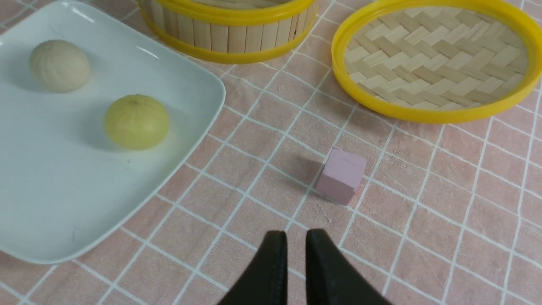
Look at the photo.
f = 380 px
[request] Estimate the camera's range to the surface at (409, 202).
1. 59 centimeters
2. 38 centimeters
3. 24 centimeters
4. 15 centimeters
[reply] 2.
[request] what is distance of the surface at (67, 61) to the camera
1. 38 centimeters
2. 70 centimeters
3. 20 centimeters
[reply] 1.
[request] Is the surface at (400, 242) at less than 80 centimeters from the camera?
1. No
2. Yes
[reply] 2.
[request] Can you measure the surface at (67, 61) to the surface at (279, 99)?
1. 33 centimeters
2. 21 centimeters
[reply] 2.
